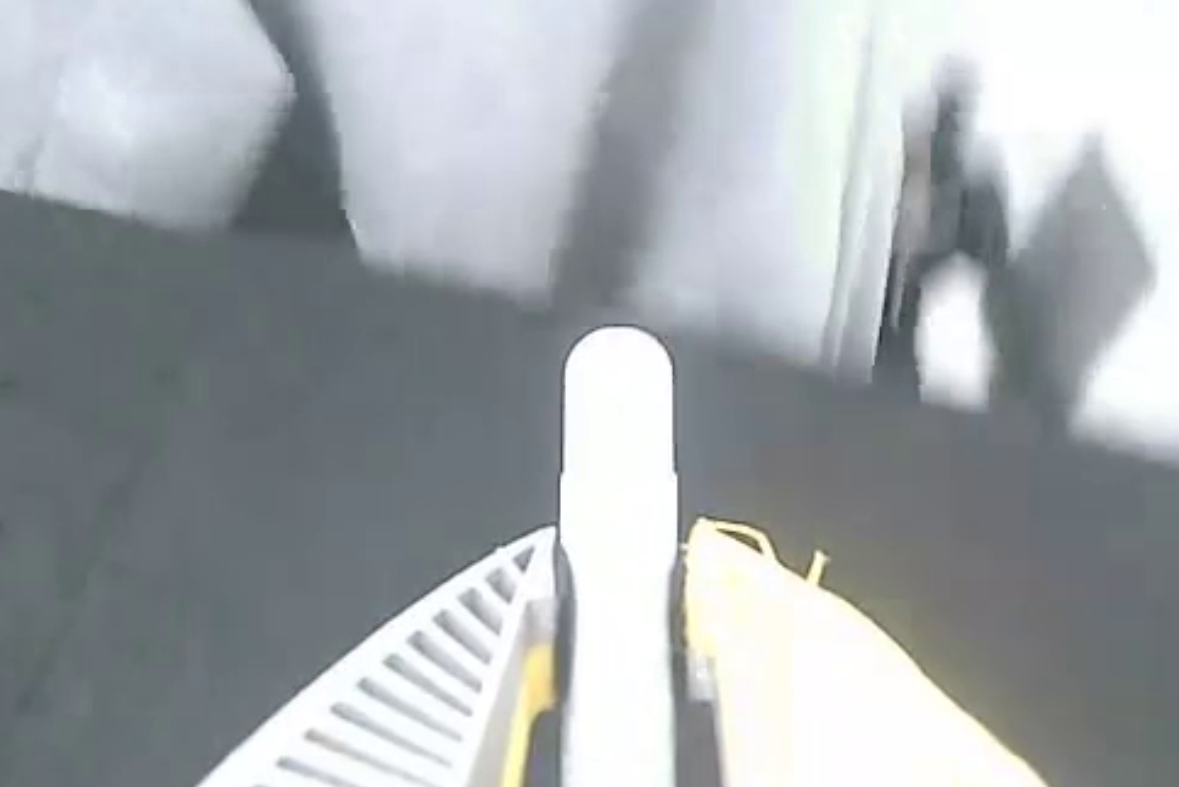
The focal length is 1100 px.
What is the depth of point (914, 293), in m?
1.428
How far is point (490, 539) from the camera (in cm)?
32.6
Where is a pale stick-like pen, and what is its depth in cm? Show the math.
Position in the image: (622, 476)
Edges: (573, 618), (668, 618)
Size in pixels = 668 - 573 = 95 px
Actual size: about 1.1 cm
Depth = focal length * actual size / size in pixels = 1100 * 1.1 / 95 = 12.7 cm
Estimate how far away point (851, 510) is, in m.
0.371
